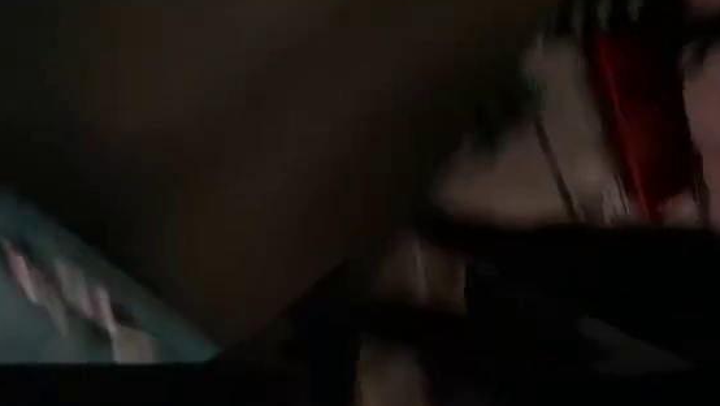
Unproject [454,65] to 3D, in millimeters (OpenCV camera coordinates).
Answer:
(83, -120, 366)

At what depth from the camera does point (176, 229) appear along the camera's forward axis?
0.246m

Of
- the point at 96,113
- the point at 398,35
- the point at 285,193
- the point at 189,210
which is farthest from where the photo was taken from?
the point at 398,35

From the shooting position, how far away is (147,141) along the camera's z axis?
9.02 inches

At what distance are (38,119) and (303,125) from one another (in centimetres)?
14.2

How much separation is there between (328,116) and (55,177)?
16.1 centimetres

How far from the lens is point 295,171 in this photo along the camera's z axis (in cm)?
28.7

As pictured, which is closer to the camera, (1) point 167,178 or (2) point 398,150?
(1) point 167,178

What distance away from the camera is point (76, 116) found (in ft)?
0.683

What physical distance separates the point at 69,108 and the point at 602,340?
0.780ft

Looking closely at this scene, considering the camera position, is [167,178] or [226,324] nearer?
[167,178]

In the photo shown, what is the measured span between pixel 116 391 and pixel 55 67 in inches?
8.65

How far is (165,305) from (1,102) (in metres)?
0.127

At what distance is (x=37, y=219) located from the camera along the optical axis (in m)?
0.205

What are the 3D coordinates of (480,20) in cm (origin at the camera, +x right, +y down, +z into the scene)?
(10.8, -16.4, 37.3)

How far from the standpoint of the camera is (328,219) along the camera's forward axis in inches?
12.24

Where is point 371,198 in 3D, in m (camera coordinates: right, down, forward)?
(0.009, -0.004, 0.333)

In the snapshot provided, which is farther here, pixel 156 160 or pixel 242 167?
pixel 242 167

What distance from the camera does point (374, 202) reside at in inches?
13.24

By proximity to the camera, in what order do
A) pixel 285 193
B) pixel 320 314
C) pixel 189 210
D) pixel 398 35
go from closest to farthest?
pixel 320 314 → pixel 189 210 → pixel 285 193 → pixel 398 35

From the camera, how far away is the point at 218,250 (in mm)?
264

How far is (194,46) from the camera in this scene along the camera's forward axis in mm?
235

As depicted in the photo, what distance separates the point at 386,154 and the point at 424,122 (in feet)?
0.158
